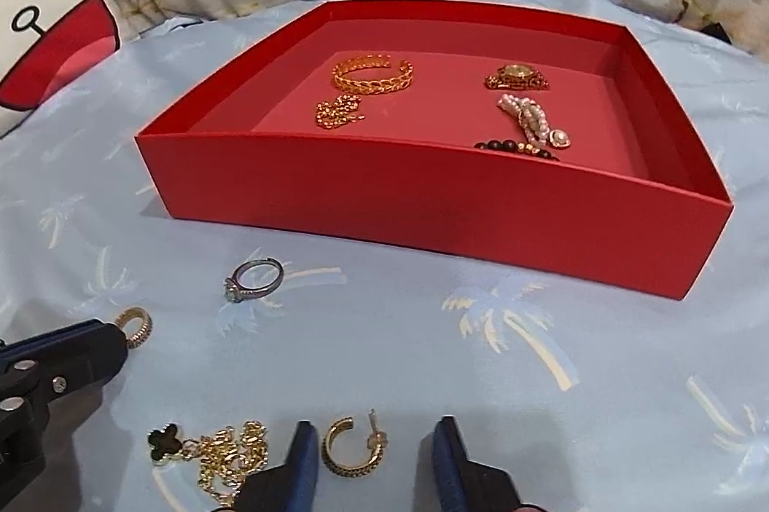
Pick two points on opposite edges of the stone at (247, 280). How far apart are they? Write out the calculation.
Actual size ≈ 2.5 cm
Opposite edges: (224, 285), (284, 273)
Size in pixels = √((284 - 224)² + (285 - 273)²) = 61 px
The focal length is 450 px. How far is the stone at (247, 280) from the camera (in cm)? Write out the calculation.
Distance = focal length × actual size / size in pixels = 450 × 2.5 / 61 = 18.4 cm
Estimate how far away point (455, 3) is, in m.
0.278
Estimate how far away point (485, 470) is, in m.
0.094
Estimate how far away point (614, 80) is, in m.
0.276
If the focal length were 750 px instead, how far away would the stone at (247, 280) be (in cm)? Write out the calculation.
Distance = focal length × actual size / size in pixels = 750 × 2.5 / 61 = 30.7 cm
